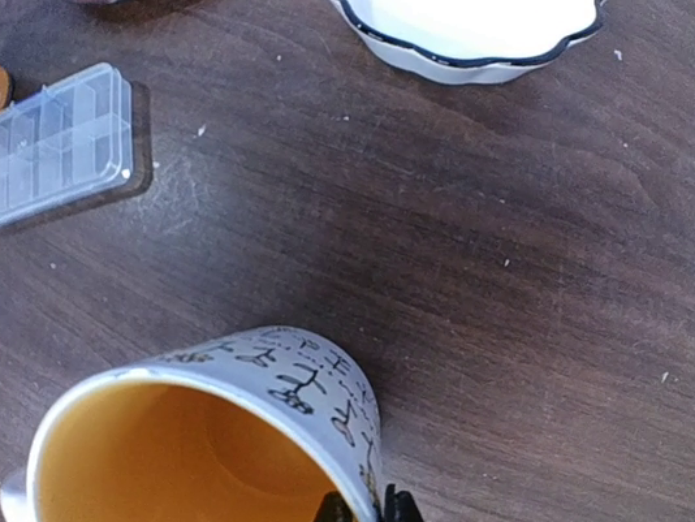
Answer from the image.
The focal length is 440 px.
How far away from the viewer does the spot at pixel (16, 294) sit? 21.1 cm.
Need to know how much deeper the spot at pixel (401, 163) is than the spot at pixel (198, 465). 4.0 cm.
i need the depth for the spot at pixel (4, 240) 21.4 cm.
In terms of depth, which comes first from the camera: the spot at pixel (514, 27) or the spot at pixel (271, 345)? The spot at pixel (271, 345).
Tell me the distance from the camera to the spot at pixel (683, 425). 17.6 cm.
From the spot at pixel (198, 465), how far is the spot at pixel (401, 163)? 15.6 cm.
